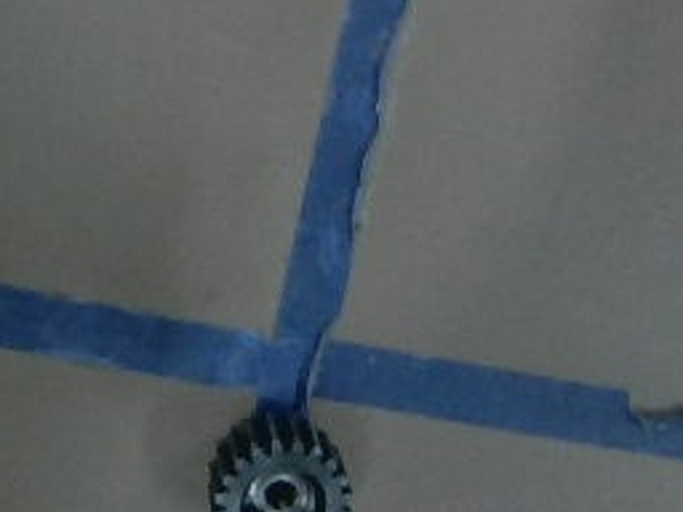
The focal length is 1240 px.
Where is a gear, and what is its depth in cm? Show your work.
Location: (276, 473)
Endpoints: (213, 494), (349, 484)
Span in the image = √((349 − 213)² + (494 − 484)²) = 136 px
Real span ≈ 2.1 cm
Depth = focal length × real span ÷ span in the image = 1240 × 2.1 ÷ 136 = 19.1 cm
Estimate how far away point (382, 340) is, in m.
0.198
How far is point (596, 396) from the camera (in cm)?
20.2
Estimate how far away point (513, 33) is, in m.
0.193
